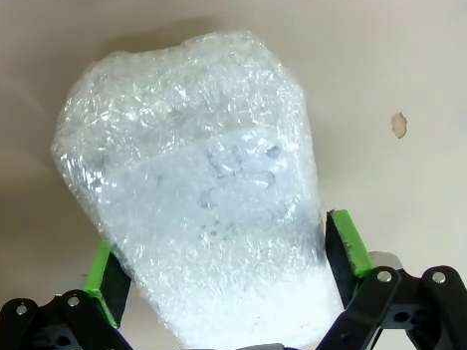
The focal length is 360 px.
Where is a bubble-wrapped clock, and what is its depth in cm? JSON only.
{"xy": [202, 192], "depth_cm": 11.3}
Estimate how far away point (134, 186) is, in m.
0.111
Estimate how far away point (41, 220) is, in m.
0.174
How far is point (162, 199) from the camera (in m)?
0.113
